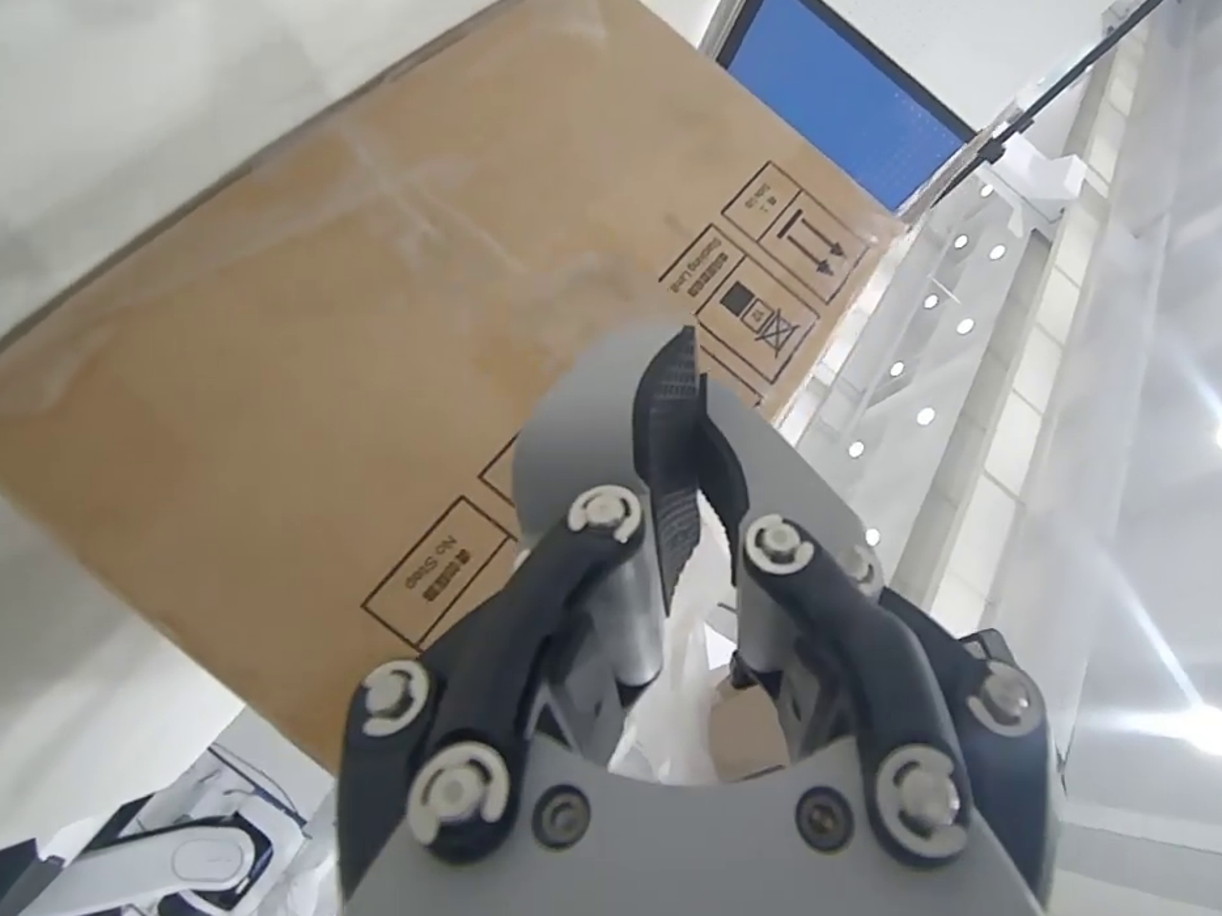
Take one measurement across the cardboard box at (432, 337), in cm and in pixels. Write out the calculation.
Actual size: about 22.7 cm
Endpoints: (118, 593), (741, 88)
Size in pixels = sqrt((741 - 118)^2 + (593 - 88)^2) = 802 px
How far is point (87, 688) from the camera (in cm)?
29.3
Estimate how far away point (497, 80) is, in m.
0.20
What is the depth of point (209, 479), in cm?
13.7
